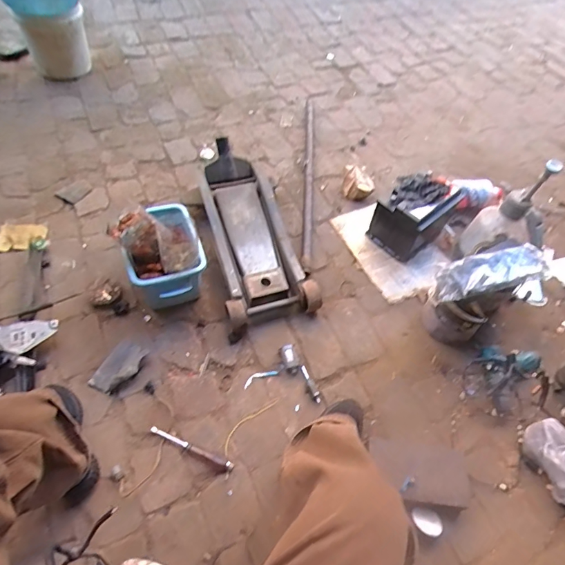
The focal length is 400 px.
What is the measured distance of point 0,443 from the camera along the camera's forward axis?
0.577 metres

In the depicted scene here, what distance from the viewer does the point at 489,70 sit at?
1.958 m

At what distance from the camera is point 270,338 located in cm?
110.3

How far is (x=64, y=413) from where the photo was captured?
0.806 m

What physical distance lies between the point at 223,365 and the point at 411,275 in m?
0.649

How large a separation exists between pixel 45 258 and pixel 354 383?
904mm

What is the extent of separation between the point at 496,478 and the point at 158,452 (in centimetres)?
78.7

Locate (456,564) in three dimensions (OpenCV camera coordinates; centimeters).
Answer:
(36.5, 59.1, 84.7)

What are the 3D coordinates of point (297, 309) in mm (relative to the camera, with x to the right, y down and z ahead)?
(43, 78, 1157)

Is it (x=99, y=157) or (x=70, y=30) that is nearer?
(x=99, y=157)

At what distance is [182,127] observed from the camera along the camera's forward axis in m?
1.597

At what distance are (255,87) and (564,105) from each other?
1382mm

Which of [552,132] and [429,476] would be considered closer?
[429,476]

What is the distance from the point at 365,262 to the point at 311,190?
1.102 feet

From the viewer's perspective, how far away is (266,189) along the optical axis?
125.1 centimetres

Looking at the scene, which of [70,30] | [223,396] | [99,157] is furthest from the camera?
[70,30]

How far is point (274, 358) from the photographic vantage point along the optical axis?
1.075m

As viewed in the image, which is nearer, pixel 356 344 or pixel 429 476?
pixel 429 476

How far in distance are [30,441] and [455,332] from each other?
3.239 ft

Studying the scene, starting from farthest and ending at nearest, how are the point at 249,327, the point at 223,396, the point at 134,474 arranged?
the point at 249,327 > the point at 223,396 > the point at 134,474

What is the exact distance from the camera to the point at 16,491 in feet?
1.896

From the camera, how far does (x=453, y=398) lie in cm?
105.5

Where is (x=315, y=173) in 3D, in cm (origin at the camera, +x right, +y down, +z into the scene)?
(12.3, -40.0, 148.8)
